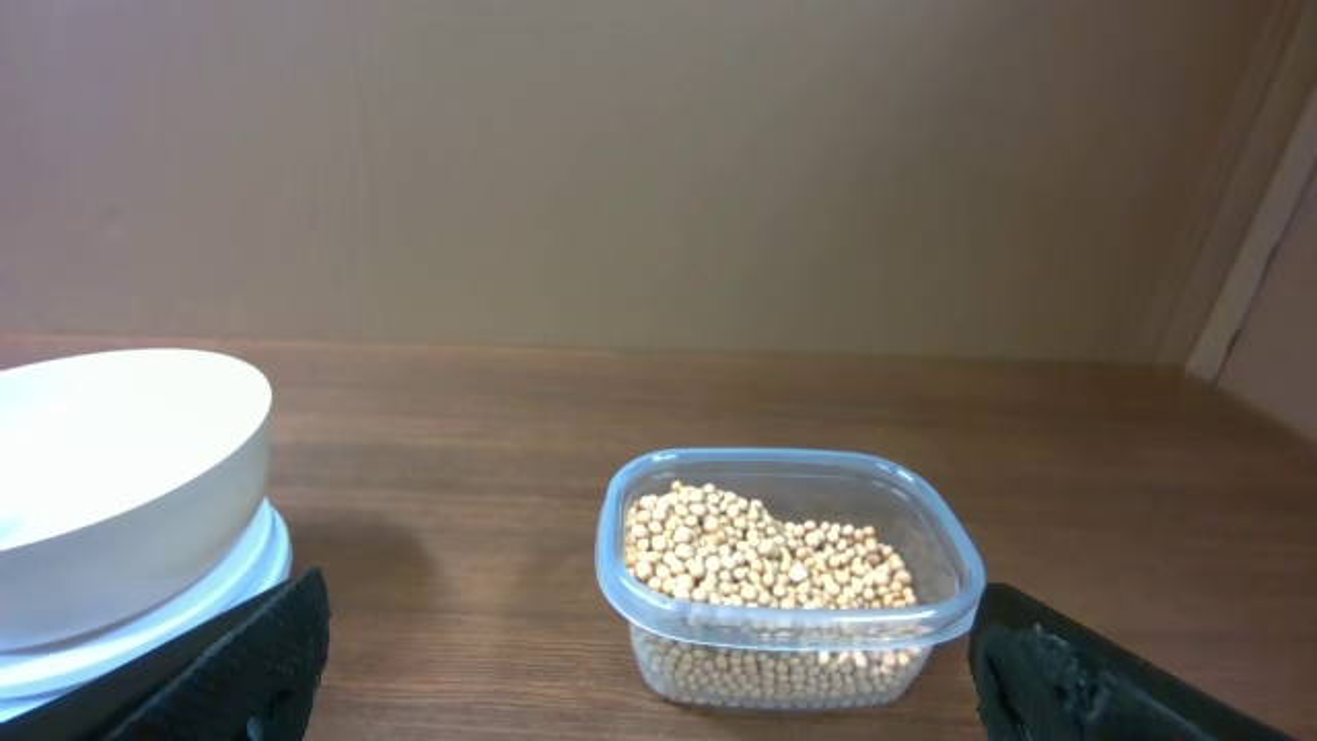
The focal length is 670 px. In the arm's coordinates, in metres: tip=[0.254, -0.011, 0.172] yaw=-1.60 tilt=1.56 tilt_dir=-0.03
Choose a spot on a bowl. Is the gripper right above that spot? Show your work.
Bowl: pixel (134, 425)
Spot straight below the gripper: below the image
Gap right in the image ≈ -0.276 m
Gap up in the image ≈ 0.235 m
Image right, in the arm's axes = (cos(yaw), sin(yaw)) = (cos(-1.60), sin(-1.60)) = (-0.029, -1.000)
Image up, in the arm's axes = (-sin(yaw), cos(yaw)) = (1.000, -0.029)
Move = gap right × image right + gap up × image up = -0.276 × (-0.029, -1.000) + 0.235 × (1.000, -0.029) = (0.243, 0.269) m
New position = tip + move = (0.254, -0.011) + (0.243, 0.269) = (0.497, 0.258) m
Length of the move = √(0.243² + 0.269²) = 0.363 m
Lined up (within 0.02 m)? 0.363 ≥ 0.02, so no
